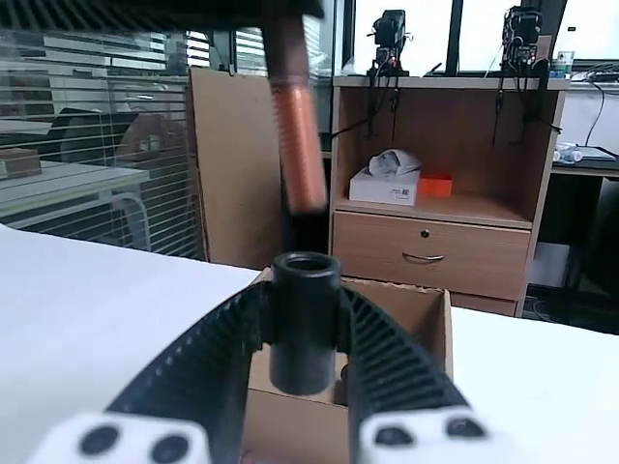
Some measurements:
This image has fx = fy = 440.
what's the real distance the sleeve at (305,333) to the point at (475,236)
[inches]
=> The distance is about 34 inches.
Guess how far the point at (320,411) is from the lens. [inches]
=> It's 9 inches away.
If you stretched a string from the point at (320,411) straight to the point at (486,88), how long would it be? [inches]
=> My estimate is 33 inches.
How far does the sleeve at (305,333) lie from the point of view of this shot? [inches]
=> Estimated at 5 inches.
The point at (475,236) and the point at (373,291): which one is nearer to the camera?
=> It looks like the point at (373,291) is nearer.
Estimate, in the real 3D scene, the distance from the point at (373,291) to the point at (436,157). [inches]
=> Just about 34 inches.
Find the depth of the point at (597,407). [inches]
=> Depth: 11 inches.
